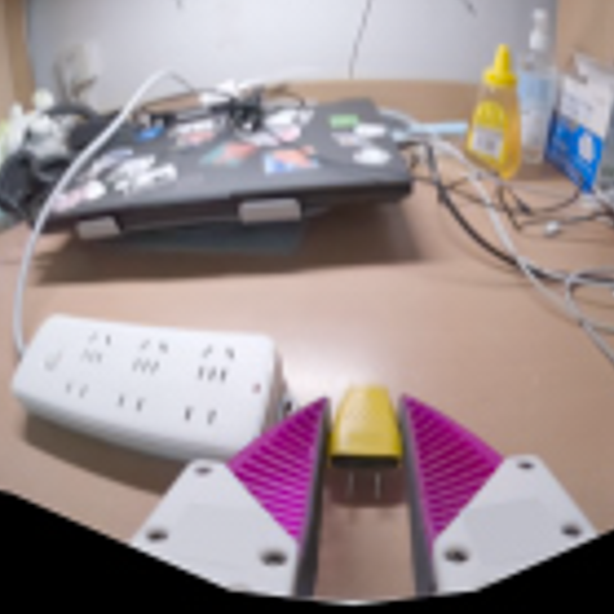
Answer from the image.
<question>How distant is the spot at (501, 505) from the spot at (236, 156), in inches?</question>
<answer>12.7</answer>
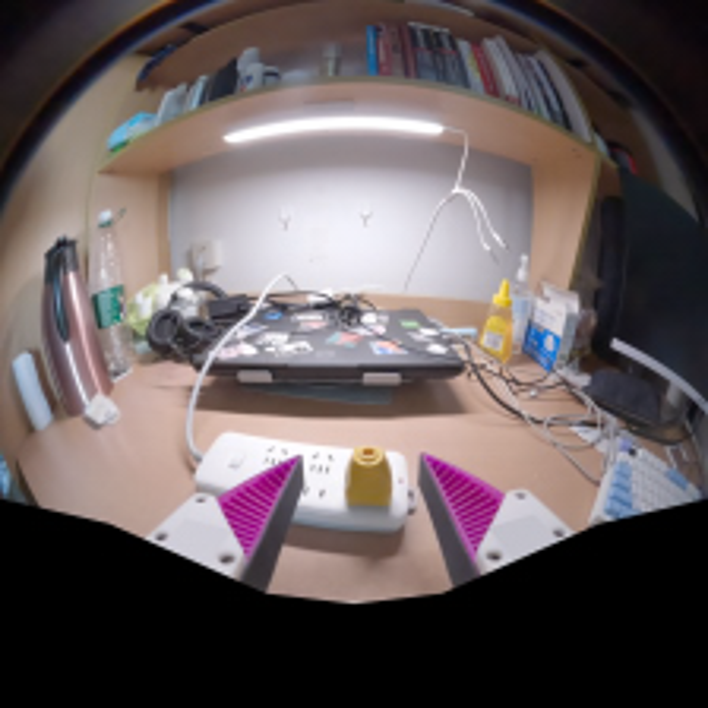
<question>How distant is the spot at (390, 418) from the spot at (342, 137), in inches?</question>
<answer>27.5</answer>
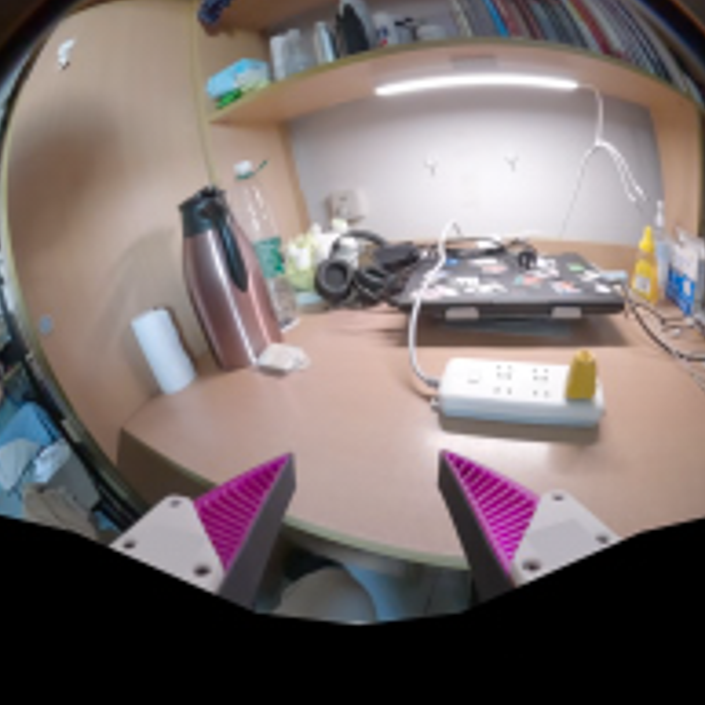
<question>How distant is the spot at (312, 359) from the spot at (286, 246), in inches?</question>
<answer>13.6</answer>
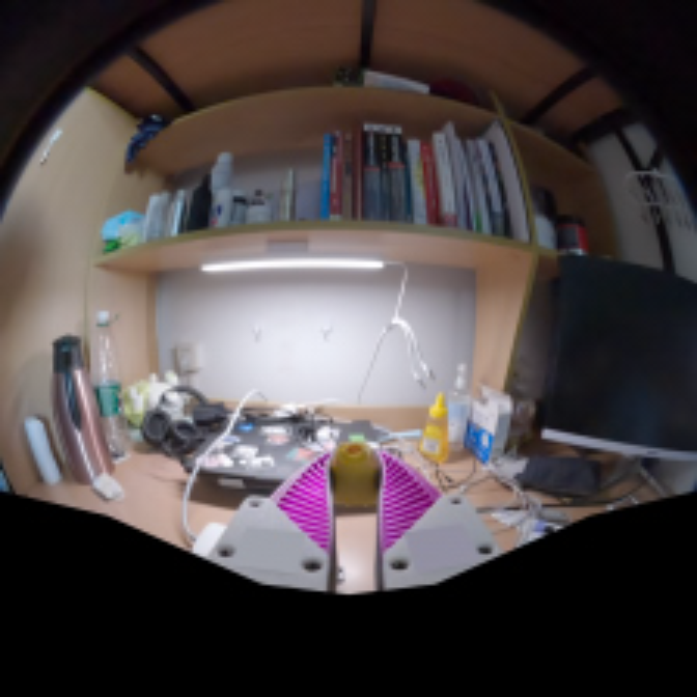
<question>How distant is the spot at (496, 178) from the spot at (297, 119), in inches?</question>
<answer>19.9</answer>
